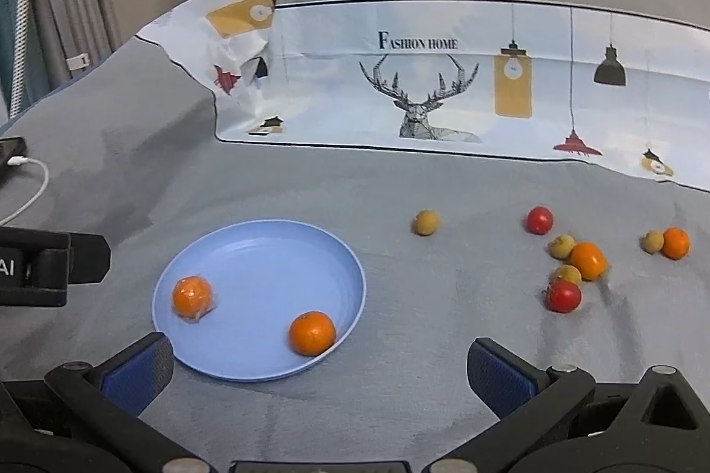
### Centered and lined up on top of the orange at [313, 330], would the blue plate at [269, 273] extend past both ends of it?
Yes

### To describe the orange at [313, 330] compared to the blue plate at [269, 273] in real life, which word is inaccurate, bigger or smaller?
Bigger

